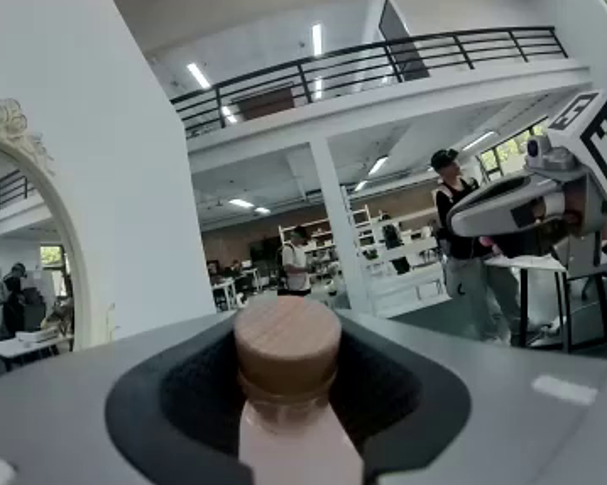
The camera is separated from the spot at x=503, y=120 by 3.9m.
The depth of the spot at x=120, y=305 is 0.6m.
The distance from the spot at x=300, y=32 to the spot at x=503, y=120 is 4.4m.
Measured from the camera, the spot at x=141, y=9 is 2.6m away.
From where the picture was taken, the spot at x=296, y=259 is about 3.4m away.
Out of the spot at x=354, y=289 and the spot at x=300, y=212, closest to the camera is the spot at x=354, y=289.
